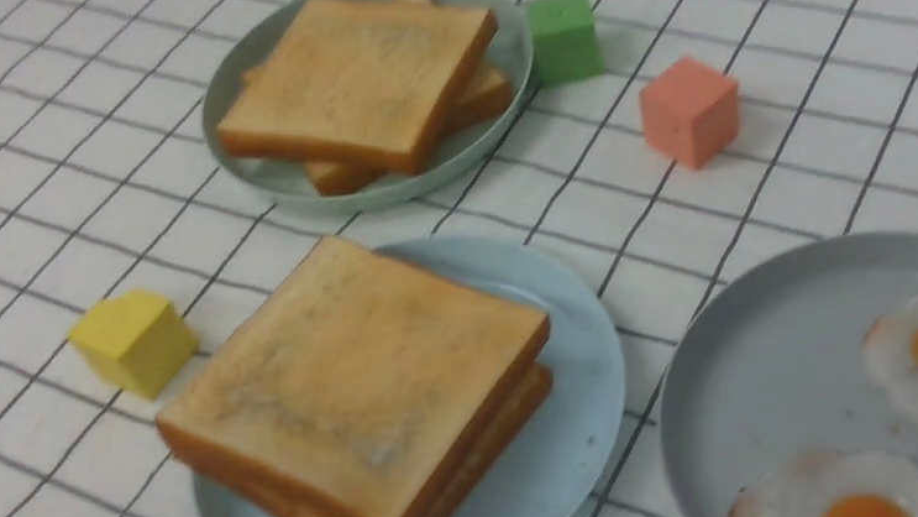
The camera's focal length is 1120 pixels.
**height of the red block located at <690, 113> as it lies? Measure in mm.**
In this pose, the height of the red block located at <690, 113> is 35 millimetres.

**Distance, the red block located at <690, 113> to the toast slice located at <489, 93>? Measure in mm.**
As the crow flies, the red block located at <690, 113> to the toast slice located at <489, 93> is 121 millimetres.

